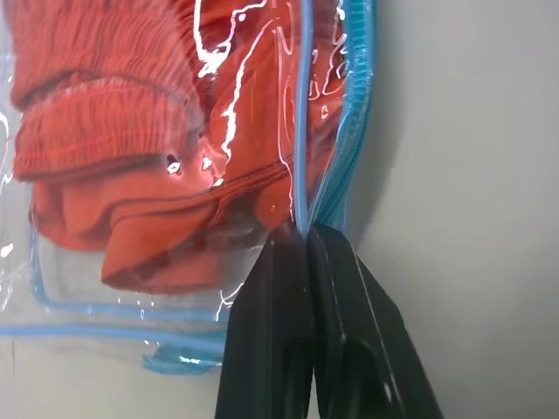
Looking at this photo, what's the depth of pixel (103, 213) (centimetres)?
about 13.1 centimetres
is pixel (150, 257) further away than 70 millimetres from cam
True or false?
true
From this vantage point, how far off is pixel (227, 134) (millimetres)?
about 107 millimetres
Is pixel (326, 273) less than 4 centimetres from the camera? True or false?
false
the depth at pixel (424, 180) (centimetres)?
about 10.2 centimetres
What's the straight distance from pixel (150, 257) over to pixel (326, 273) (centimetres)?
about 7.4 centimetres
